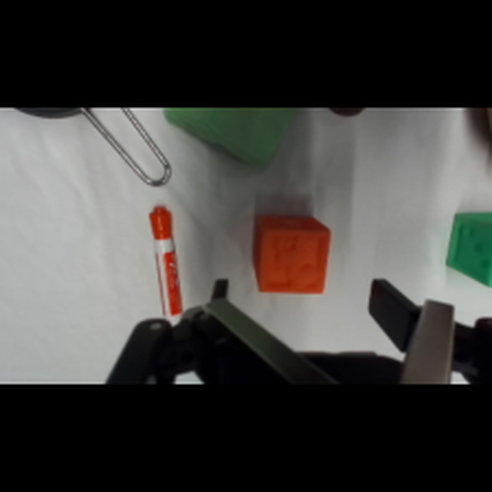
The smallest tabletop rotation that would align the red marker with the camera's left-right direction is 89°.
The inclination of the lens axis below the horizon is 74°.
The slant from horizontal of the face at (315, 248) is 5°.
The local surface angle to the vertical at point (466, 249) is 4°.
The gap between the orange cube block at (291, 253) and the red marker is 7.5cm.
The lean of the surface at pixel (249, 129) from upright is 61°.
